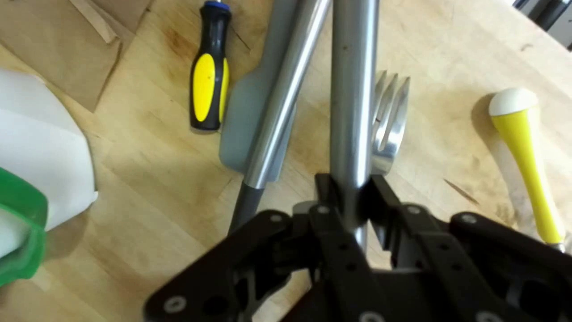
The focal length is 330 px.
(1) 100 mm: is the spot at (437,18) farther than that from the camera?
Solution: yes
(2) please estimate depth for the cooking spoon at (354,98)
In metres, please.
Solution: 0.147 m
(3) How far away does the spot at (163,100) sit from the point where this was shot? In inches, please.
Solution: 10.6 in
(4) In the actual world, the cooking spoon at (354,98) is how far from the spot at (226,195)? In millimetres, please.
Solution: 164 mm
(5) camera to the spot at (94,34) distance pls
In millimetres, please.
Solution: 261 mm
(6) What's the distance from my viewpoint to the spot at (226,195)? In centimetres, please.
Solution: 27.8 cm
